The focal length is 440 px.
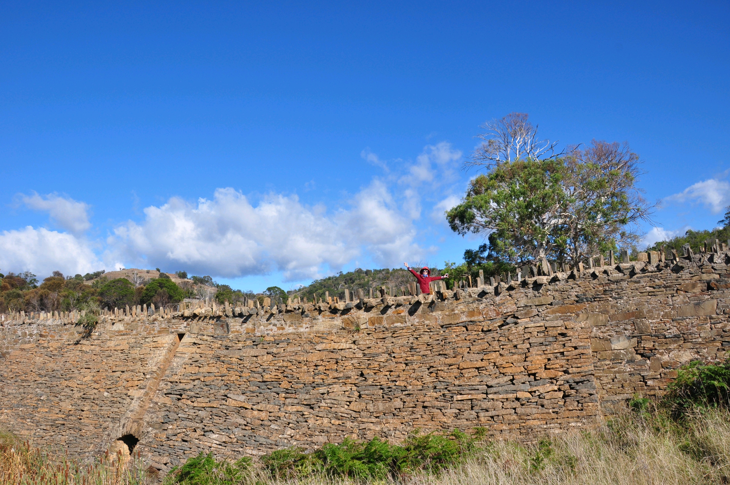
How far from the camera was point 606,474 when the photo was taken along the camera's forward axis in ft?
19.3

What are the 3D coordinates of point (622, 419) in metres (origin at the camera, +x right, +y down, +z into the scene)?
(4.57, 3.14, 7.75)

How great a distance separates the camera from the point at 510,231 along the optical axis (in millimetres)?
18359

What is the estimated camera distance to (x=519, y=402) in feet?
27.8

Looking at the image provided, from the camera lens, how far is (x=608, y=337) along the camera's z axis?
27.7ft

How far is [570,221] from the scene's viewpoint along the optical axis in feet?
60.2

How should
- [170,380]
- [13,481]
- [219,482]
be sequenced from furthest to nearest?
[170,380], [219,482], [13,481]

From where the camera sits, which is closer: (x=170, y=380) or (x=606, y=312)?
(x=606, y=312)

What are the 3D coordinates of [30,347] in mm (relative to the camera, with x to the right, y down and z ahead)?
(-12333, 3863, 16094)

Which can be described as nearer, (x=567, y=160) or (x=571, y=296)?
(x=571, y=296)

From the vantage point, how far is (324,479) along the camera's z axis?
26.8 ft

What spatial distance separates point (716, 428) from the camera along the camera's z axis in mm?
6340

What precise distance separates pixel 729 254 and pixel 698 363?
2.17 metres

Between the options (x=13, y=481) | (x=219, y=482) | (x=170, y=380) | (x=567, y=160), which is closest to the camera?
(x=13, y=481)

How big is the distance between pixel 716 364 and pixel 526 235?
1117 centimetres

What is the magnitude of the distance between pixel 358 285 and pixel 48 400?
2654 centimetres

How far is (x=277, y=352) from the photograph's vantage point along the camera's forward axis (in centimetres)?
1119

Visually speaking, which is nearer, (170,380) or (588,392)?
(588,392)

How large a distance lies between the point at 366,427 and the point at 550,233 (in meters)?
12.6

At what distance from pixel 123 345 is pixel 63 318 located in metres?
3.65

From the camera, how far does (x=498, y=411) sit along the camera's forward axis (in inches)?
336

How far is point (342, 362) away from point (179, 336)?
5.62m

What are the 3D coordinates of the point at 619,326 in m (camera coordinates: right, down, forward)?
(4.91, 1.61, 8.42)
